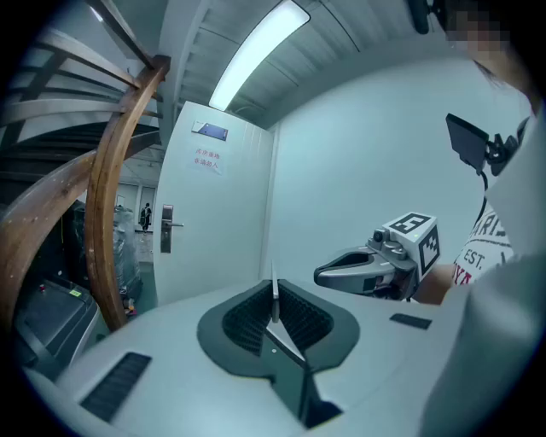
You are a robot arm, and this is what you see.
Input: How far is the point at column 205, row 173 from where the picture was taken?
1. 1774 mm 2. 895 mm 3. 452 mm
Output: 2
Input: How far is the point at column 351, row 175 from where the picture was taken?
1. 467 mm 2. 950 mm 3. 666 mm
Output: 3
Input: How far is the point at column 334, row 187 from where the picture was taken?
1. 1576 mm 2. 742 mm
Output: 2
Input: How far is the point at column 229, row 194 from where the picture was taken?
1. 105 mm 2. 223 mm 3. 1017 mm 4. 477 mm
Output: 3
